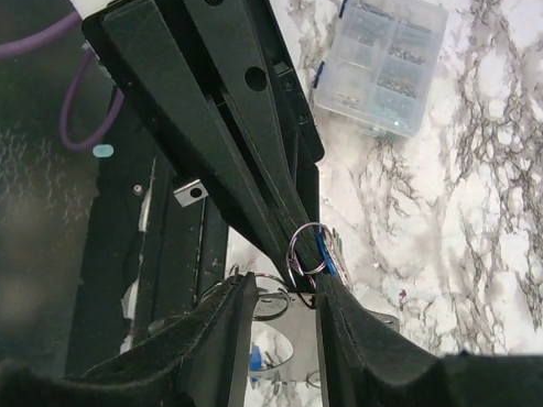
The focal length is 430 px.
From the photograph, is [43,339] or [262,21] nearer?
[262,21]

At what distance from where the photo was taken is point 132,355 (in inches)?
3.12

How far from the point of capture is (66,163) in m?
0.520

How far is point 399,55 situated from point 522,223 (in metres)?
0.270

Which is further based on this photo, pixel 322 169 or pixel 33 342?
pixel 322 169

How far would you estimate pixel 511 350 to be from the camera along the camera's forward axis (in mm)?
489

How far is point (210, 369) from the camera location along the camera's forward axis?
9.1 cm

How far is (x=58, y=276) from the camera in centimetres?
47.9

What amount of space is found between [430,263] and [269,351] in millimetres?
219

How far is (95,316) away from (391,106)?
0.417 metres

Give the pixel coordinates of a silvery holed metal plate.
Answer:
(294,338)

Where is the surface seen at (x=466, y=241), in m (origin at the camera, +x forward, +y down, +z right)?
(0.522, 0.047, 0.244)

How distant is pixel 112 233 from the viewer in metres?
0.497

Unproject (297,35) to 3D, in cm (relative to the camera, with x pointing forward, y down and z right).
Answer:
(60.0, -22.9, 3.7)

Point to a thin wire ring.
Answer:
[311,248]

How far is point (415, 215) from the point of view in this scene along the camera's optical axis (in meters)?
0.529

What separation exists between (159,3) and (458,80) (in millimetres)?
536

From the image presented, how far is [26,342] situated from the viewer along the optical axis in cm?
45.6
